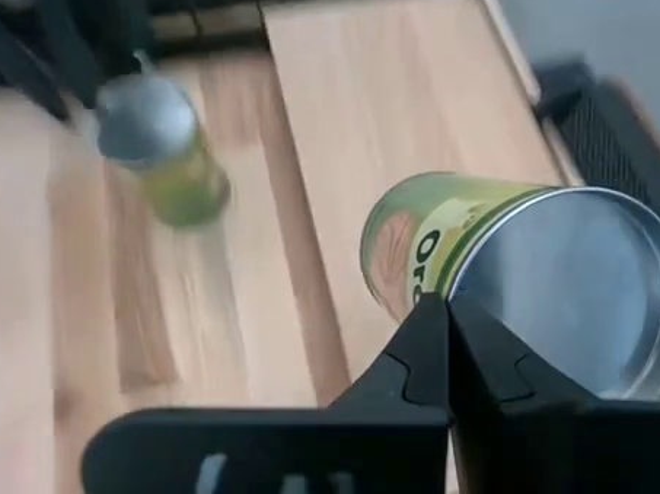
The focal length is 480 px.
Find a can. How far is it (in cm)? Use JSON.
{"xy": [150, 136], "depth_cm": 28.9}
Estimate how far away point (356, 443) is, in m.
0.036
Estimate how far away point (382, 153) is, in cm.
36.1
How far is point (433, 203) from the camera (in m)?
0.146
